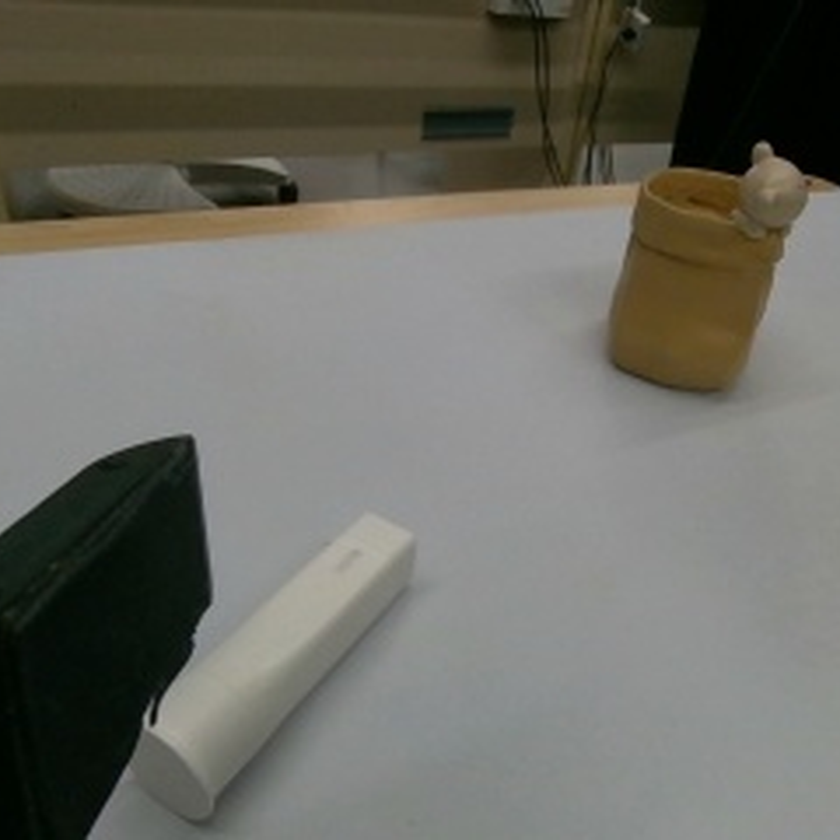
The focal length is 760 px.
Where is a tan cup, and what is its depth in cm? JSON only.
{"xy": [691, 295], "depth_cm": 32.0}
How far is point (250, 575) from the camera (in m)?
0.230
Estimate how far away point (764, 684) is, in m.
0.217
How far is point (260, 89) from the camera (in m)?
1.372
